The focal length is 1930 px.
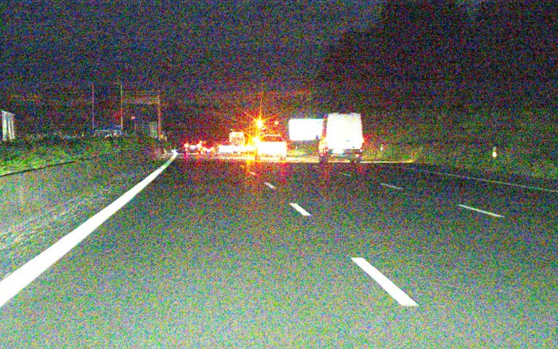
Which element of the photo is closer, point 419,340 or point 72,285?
point 419,340

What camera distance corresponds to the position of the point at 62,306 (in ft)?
54.7

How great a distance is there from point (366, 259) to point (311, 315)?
274 inches

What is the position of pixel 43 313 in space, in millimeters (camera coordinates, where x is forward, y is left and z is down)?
(15901, 1945, 1136)

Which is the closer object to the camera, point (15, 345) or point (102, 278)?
point (15, 345)

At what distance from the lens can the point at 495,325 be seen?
1510 cm

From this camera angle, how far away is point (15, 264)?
2156 cm

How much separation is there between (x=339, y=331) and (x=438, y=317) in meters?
1.38

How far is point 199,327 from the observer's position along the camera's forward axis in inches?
588

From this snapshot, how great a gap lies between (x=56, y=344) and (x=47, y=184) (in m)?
20.6

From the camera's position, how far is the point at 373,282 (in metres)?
19.2

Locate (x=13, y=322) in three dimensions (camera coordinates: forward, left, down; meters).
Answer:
(15.16, 2.09, 1.15)

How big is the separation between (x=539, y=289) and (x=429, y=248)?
6365 millimetres

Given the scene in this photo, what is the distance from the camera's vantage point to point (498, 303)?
17.2m

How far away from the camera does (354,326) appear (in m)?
15.1

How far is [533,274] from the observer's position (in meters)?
20.3

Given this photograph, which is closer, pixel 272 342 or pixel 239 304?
pixel 272 342

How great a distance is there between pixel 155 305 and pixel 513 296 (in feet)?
11.1

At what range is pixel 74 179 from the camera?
4010 cm

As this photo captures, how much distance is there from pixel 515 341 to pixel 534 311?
2293 millimetres

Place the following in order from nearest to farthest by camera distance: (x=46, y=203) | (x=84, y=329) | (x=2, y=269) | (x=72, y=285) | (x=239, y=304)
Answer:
(x=84, y=329) → (x=239, y=304) → (x=72, y=285) → (x=2, y=269) → (x=46, y=203)

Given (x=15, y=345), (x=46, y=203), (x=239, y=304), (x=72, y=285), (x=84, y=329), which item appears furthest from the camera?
(x=46, y=203)

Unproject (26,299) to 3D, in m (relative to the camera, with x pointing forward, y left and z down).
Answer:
(17.31, 2.27, 1.12)
